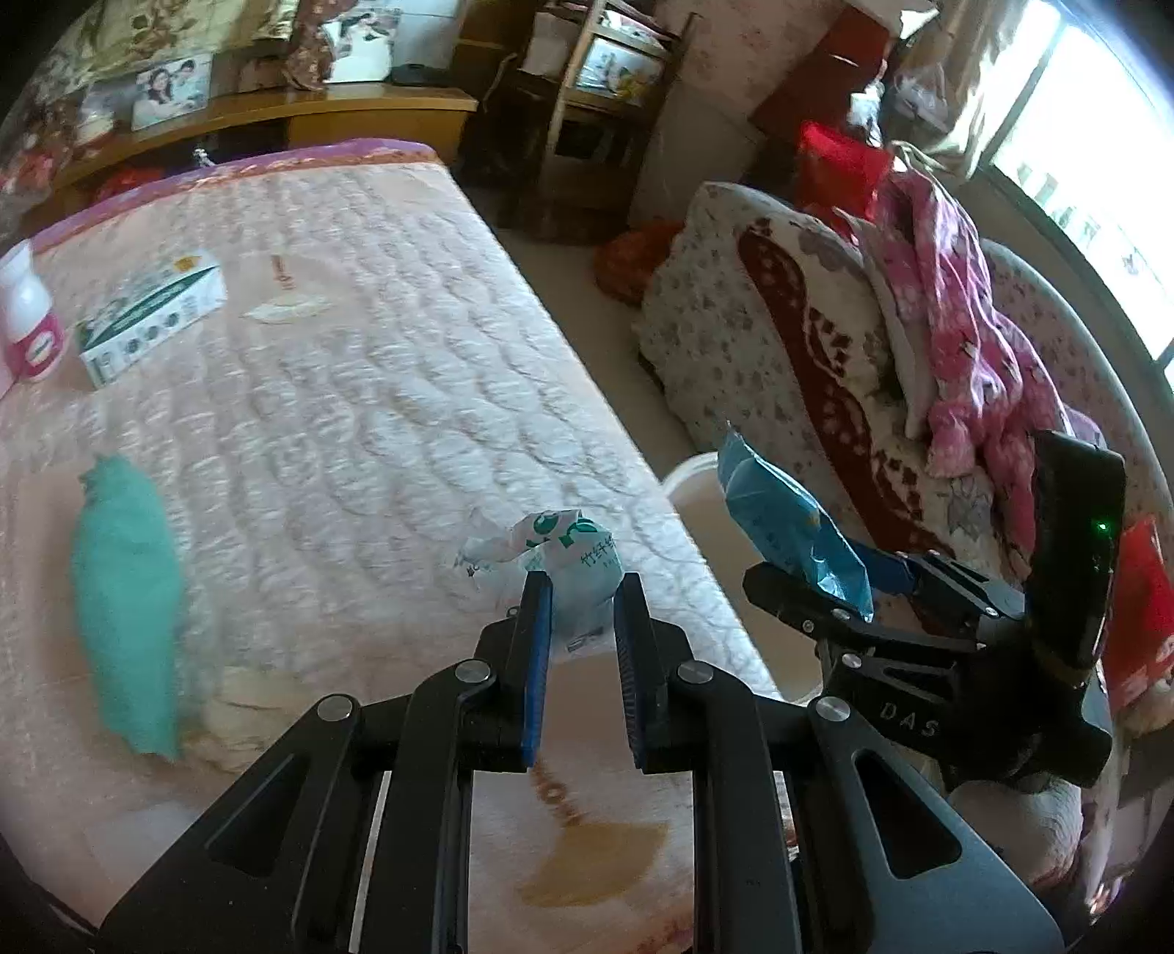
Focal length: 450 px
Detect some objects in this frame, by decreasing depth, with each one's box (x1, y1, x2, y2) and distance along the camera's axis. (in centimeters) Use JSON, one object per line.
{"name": "wooden chair", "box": [498, 0, 696, 241], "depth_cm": 117.3}
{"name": "red bag", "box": [594, 219, 684, 307], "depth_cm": 116.2}
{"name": "floral sofa", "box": [636, 183, 1174, 580], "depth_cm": 70.7}
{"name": "red bag", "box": [795, 122, 893, 242], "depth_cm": 66.9}

